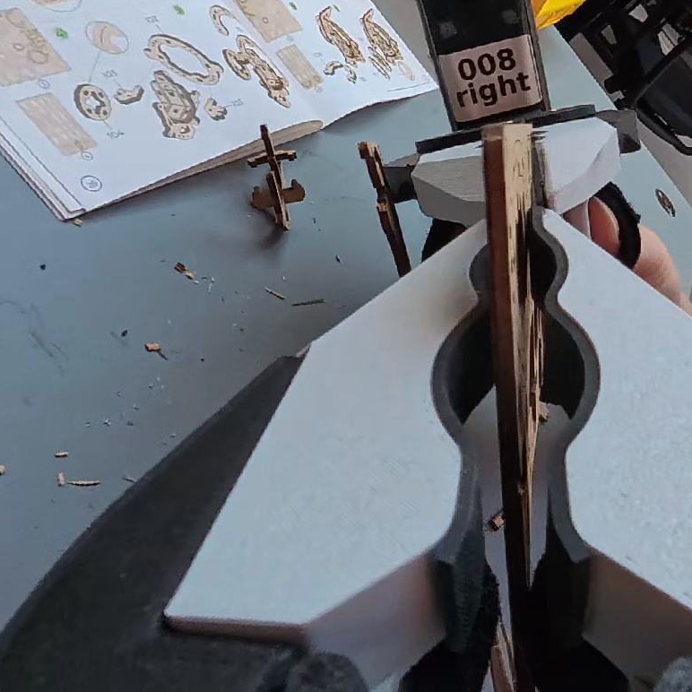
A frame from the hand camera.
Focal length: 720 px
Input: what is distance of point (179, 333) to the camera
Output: 27.0 cm.
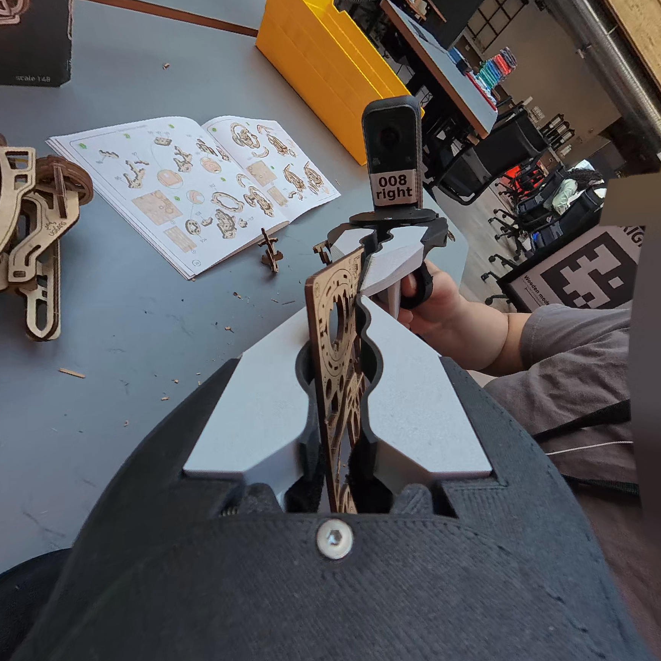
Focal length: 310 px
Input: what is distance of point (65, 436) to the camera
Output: 17.3 cm.
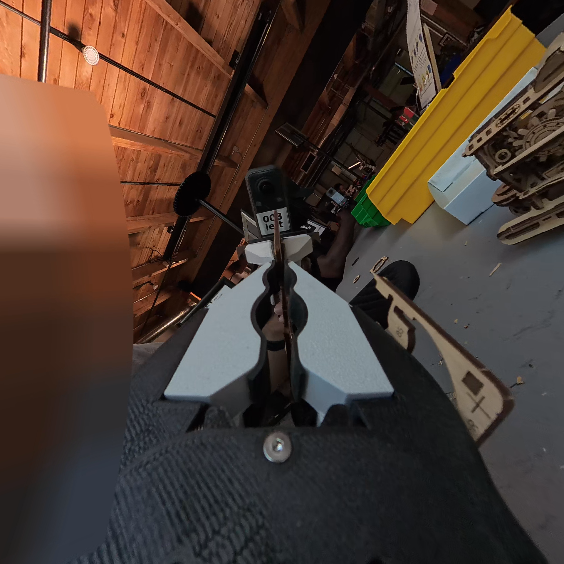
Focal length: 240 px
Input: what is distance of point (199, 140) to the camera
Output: 398.6 cm.
